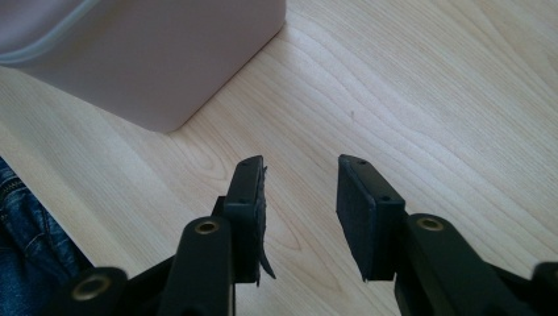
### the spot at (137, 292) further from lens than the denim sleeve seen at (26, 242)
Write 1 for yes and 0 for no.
0

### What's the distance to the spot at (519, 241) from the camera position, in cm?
Maybe 19.9 centimeters.

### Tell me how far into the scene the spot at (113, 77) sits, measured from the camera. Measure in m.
Looks like 0.138 meters.

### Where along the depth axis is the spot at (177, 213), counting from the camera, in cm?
About 22.0 centimeters from the camera.

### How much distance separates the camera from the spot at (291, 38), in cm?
I'd estimate 23.5 centimeters.

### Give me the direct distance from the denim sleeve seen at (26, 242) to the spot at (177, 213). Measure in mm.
I get 150 millimeters.

